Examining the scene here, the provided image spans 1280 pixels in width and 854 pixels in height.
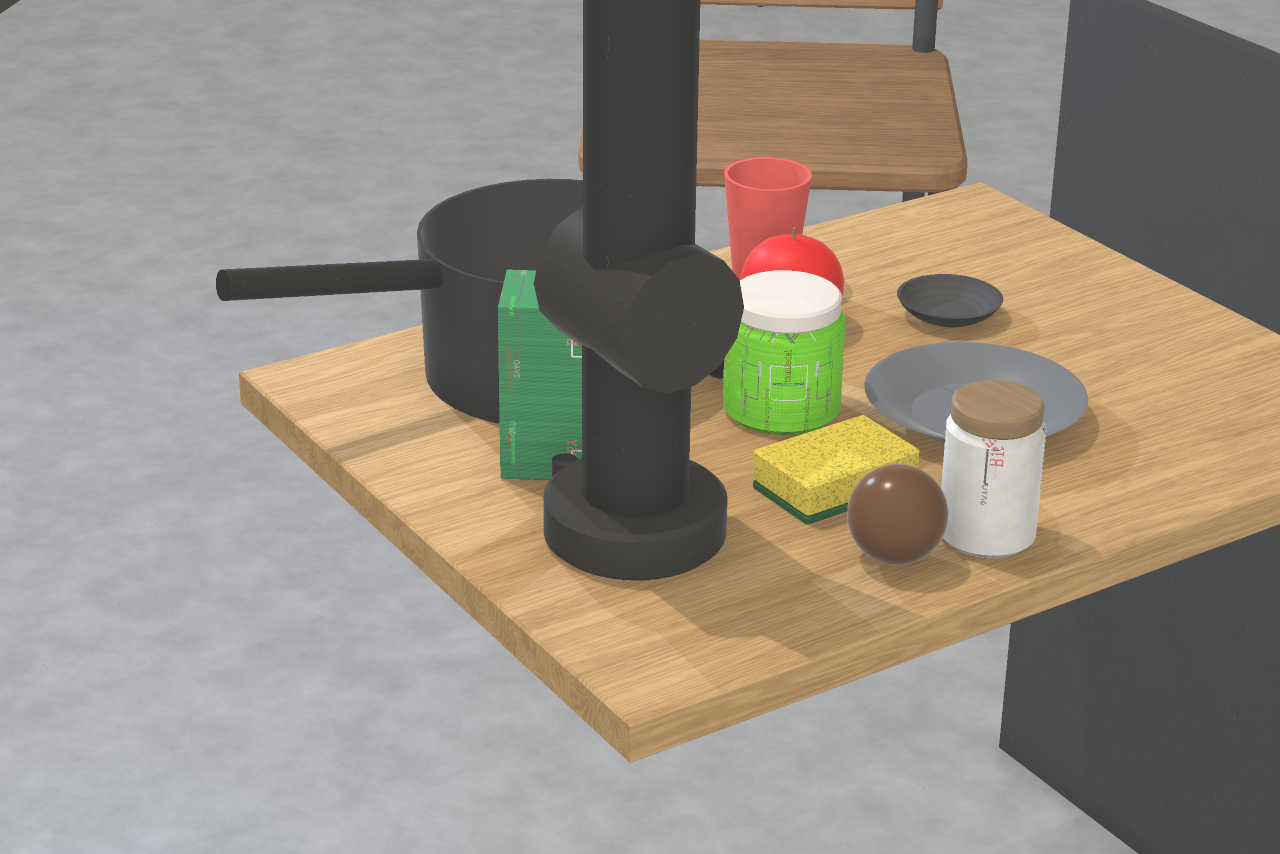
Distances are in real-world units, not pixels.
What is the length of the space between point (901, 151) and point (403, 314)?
933 mm

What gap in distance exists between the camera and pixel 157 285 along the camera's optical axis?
3610mm

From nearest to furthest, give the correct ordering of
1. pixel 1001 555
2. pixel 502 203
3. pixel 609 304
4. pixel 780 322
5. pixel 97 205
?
pixel 609 304, pixel 1001 555, pixel 780 322, pixel 502 203, pixel 97 205

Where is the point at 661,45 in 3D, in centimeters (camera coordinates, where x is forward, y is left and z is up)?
(150.8, -1.3, 22.7)

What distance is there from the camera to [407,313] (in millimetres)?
3538

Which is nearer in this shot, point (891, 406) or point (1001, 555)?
point (1001, 555)

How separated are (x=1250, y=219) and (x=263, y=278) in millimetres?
869

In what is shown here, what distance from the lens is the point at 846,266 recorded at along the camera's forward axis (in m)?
2.099

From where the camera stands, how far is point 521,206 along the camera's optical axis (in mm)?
1962

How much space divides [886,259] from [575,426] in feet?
1.518

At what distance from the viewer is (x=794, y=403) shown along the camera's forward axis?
1.817m

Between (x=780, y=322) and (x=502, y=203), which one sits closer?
(x=780, y=322)

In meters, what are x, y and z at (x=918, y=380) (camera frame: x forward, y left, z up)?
(1.896, -0.209, 0.035)

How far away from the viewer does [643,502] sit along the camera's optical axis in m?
1.653

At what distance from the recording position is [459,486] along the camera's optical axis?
176.2cm

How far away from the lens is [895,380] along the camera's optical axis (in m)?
1.886

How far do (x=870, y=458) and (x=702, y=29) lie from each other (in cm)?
297.2
